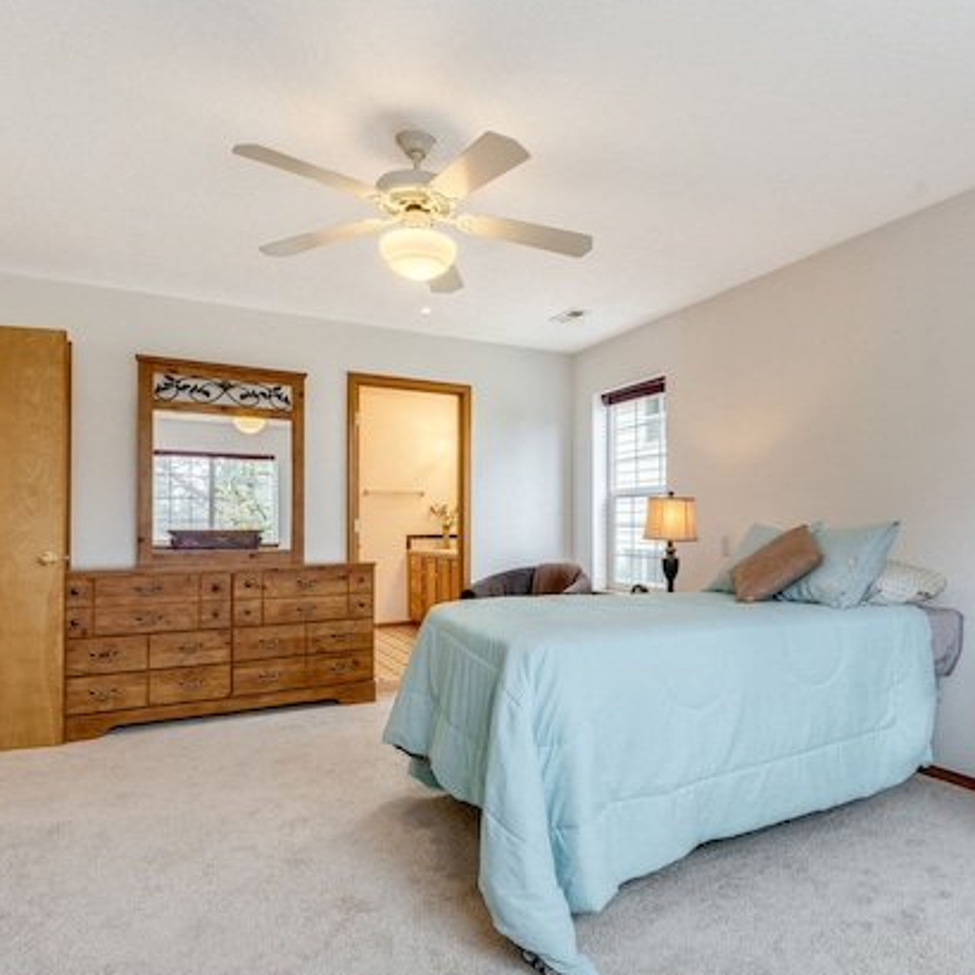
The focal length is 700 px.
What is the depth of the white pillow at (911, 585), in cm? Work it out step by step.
Edge pixels: (875, 580), (939, 596)
Actual size ≈ 27.2 cm
Apparent size = √((939 - 875)² + (596 - 580)²) = 66 px
Depth = focal length · actual size / apparent size = 700 · 27.2 / 66 = 288.5 cm
